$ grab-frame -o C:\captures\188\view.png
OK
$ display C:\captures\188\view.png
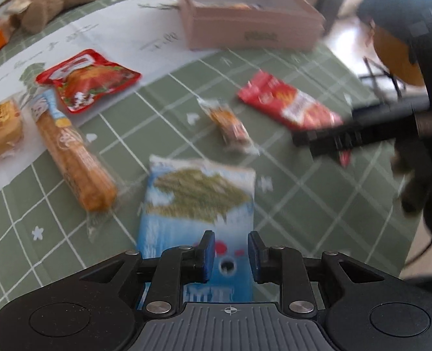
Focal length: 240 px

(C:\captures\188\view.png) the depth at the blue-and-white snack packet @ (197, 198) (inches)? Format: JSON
{"result_in": 7.2}
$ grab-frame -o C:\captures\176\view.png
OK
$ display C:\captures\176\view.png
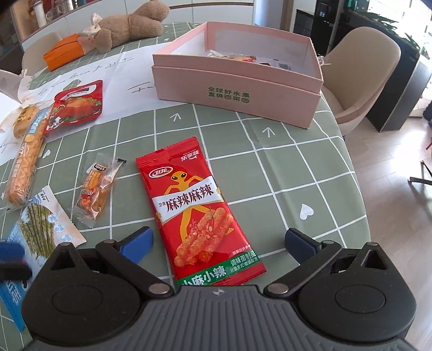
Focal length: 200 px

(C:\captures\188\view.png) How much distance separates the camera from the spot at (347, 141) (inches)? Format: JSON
{"result_in": 6.1}
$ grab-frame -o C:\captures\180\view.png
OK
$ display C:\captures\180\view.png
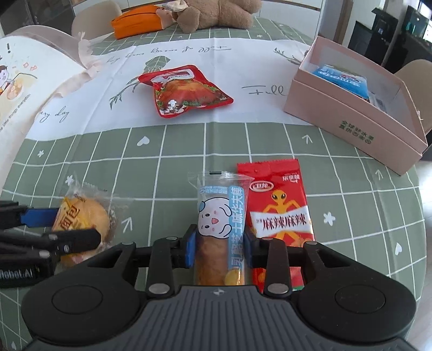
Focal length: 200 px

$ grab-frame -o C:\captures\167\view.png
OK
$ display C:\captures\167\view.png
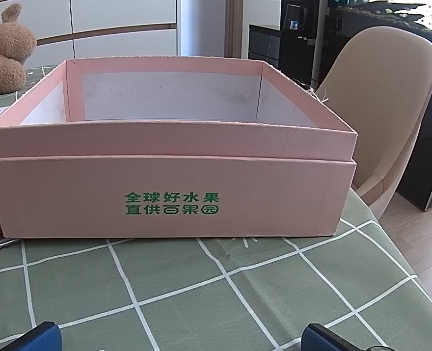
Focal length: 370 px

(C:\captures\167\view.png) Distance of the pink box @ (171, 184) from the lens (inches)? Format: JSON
{"result_in": 7.2}
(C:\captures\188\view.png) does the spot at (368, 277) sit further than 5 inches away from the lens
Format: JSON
{"result": false}
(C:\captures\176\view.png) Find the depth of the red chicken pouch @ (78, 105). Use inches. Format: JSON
{"result_in": 9.1}
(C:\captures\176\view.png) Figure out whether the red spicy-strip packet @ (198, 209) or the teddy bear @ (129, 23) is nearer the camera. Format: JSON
{"result": "red spicy-strip packet"}
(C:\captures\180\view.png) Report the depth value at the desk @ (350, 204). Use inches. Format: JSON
{"result_in": 7.1}
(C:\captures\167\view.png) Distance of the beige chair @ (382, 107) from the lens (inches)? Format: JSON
{"result_in": 34.1}
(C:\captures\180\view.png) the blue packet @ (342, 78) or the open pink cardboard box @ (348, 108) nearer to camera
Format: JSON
{"result": "open pink cardboard box"}
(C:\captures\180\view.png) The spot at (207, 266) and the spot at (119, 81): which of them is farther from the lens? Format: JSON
{"result": "spot at (119, 81)"}
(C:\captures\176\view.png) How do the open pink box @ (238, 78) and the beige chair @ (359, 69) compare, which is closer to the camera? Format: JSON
{"result": "open pink box"}
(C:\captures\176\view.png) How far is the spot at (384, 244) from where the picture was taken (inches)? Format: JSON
{"result_in": 34.0}
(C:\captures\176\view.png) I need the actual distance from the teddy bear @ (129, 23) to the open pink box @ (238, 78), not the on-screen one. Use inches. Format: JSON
{"result_in": 17.4}
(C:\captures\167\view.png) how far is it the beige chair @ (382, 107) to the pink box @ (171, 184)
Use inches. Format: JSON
{"result_in": 33.0}
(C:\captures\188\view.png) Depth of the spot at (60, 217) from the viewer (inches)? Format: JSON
{"result_in": 7.1}
